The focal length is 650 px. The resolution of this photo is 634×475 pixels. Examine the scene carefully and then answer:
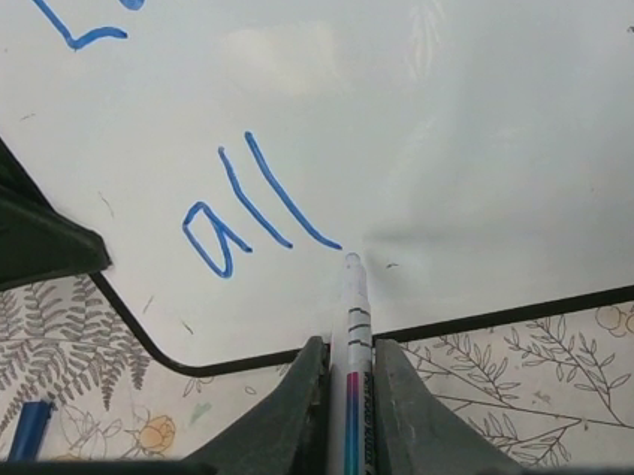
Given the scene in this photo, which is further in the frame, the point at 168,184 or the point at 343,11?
the point at 168,184

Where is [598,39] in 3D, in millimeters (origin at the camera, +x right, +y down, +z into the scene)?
(71, -50, 160)

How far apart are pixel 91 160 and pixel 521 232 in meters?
0.146

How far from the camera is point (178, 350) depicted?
27.2cm

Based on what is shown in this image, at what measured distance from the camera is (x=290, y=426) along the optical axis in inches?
3.63

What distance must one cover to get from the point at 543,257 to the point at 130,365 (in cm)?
20.3

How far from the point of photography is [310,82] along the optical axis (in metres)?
0.191

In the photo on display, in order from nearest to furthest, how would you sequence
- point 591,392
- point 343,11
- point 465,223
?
point 343,11
point 465,223
point 591,392

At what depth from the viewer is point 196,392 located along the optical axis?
29.0 centimetres

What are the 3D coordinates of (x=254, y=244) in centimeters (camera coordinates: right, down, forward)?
(-2.1, 0.3, 23.0)

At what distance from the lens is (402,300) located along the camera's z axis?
224 millimetres

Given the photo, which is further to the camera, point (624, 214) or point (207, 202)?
point (207, 202)

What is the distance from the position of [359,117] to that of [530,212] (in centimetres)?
5.8

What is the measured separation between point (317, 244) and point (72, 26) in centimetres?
10.1

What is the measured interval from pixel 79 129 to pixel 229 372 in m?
0.112

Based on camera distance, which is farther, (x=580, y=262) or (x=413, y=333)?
(x=413, y=333)

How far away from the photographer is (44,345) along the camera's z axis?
0.339 m

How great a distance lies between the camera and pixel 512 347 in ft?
0.786

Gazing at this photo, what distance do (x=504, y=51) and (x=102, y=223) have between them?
155mm

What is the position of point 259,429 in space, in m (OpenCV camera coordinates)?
(-0.008, 0.027, 0.092)

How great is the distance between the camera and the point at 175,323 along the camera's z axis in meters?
0.263

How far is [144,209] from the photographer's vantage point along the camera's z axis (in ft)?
0.774

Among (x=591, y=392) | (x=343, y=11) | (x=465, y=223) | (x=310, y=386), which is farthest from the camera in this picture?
(x=591, y=392)
